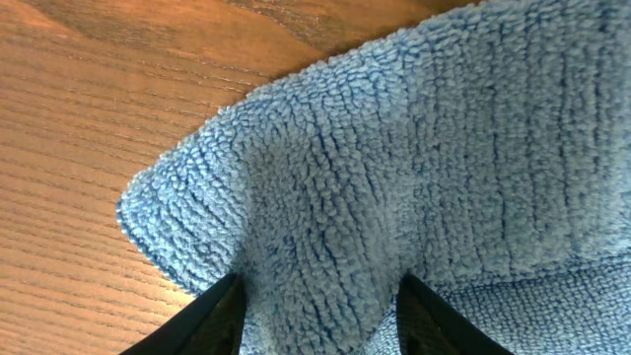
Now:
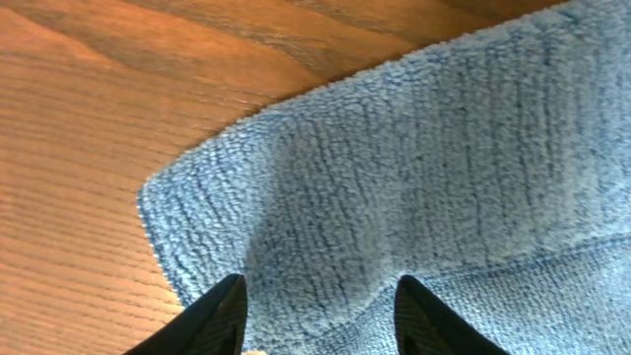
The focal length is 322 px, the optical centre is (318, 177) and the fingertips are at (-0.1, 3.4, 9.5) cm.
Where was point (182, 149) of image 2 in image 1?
[159, 137]
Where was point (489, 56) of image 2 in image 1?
[530, 21]
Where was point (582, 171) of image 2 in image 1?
out of view
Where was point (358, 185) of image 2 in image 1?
[369, 183]
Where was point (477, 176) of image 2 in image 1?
[505, 170]
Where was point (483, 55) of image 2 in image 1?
[522, 20]
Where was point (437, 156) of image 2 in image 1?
[457, 145]
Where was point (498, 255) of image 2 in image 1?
[525, 264]
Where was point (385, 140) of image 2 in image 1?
[398, 126]
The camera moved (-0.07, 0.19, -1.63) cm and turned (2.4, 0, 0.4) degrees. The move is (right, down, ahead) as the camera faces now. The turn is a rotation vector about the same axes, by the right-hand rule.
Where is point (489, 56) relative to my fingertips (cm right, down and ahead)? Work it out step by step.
Same point in image 1: (530, 21)
Lens distortion: small
With the camera's turn undone = (530, 21) rotated by (-2.4, 0, -0.4) degrees = (525, 36)
Shift in x = 525 - 489 = 36 px
Pixels from centre = 525 - 318 = 207 px
Depth = (focal length * move right - pixels from centre * move ahead) / shift = (322 * (-0.07) - 207 * (-1.63)) / 36 = (-22.54 - (-337.41)) / 36 = 314.87 / 36 = 8.7 cm
Right of the camera = (x - centre x) * depth / focal length = (489 - 318) * 8.7 / 322 = 4.6 cm
Down from the camera = (y - centre y) * depth / focal length = (56 - 177) * 8.7 / 322 = -3.3 cm
From the fingertips = (right, down, depth) - fingertips = (4.6, -3.3, 8.7) - (-0.1, 3.4, 9.5) = (4.7, -6.7, -0.8) cm
Between the fingers? no
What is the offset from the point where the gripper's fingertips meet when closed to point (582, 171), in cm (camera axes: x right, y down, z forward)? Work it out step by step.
Same point in image 1: out of view, so can't triangulate
Depth ≈ 9.6 cm
Right of the camera = (x - centre x) * depth / focal length = (582 - 318) * 9.6 / 322 = 7.9 cm
Down from the camera = (y - centre y) * depth / focal length = (171 - 177) * 9.6 / 322 = -0.2 cm
From the fingertips = (right, down, depth) - fingertips = (7.9, -0.2, 9.6) - (-0.1, 3.4, 9.5) = (8.0, -3.6, 0.1) cm
Between the fingers? no
